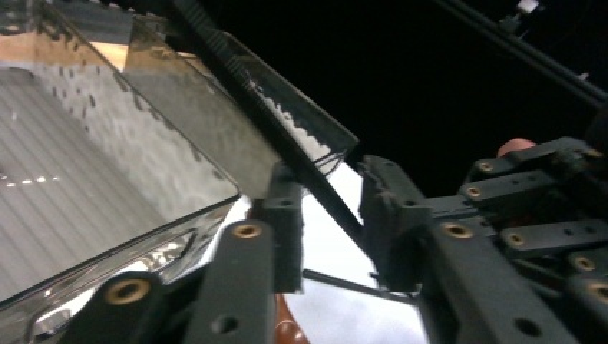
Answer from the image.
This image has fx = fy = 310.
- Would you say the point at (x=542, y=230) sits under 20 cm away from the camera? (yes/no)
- yes
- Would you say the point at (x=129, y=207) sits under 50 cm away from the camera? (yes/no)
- yes
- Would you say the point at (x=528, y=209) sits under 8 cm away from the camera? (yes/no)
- no
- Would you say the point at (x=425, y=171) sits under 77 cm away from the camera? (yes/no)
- no
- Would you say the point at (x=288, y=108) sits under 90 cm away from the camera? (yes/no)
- yes
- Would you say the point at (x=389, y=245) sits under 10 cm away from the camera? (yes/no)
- yes
